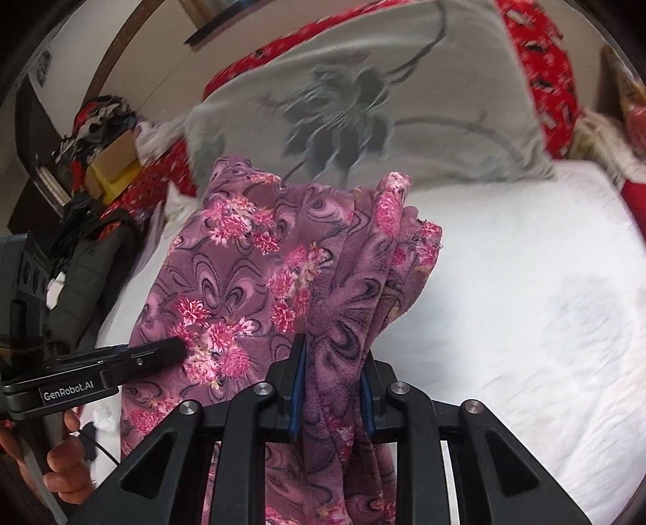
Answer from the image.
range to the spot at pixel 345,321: 97 mm
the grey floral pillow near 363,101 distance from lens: 256 mm
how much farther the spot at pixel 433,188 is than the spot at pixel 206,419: 229 mm
